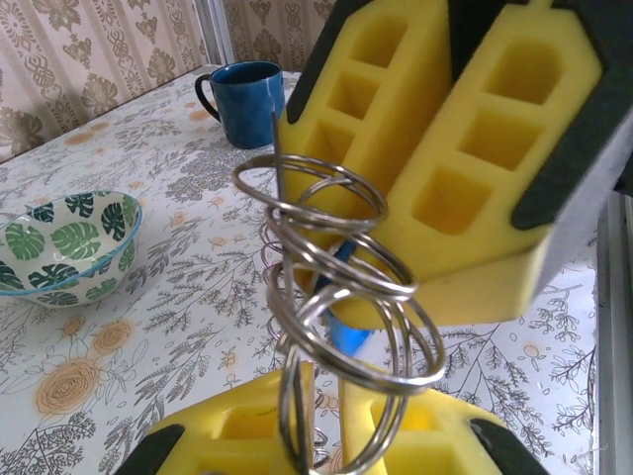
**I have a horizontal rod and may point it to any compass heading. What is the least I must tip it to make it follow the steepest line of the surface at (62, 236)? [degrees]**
Around 65°

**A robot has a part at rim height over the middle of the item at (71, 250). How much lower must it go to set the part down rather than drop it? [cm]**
Around 4.6 centimetres

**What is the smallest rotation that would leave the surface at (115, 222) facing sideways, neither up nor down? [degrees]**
Around 24°

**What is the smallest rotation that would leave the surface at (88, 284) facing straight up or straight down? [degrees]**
Around 67°

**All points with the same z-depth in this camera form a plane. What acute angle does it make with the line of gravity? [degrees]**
Around 41°

